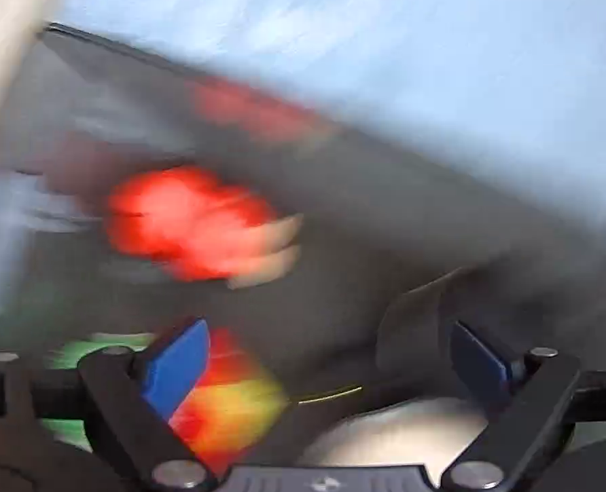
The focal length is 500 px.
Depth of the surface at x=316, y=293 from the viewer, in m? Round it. 0.35 metres from the camera.
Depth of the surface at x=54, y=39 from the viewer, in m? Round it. 0.47 metres from the camera.
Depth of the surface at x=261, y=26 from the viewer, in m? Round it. 0.40 metres from the camera.
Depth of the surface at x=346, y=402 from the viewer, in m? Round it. 0.34 metres from the camera.
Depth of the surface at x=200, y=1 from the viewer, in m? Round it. 0.42 metres from the camera.
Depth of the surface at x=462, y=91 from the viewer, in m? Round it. 0.35 metres from the camera.
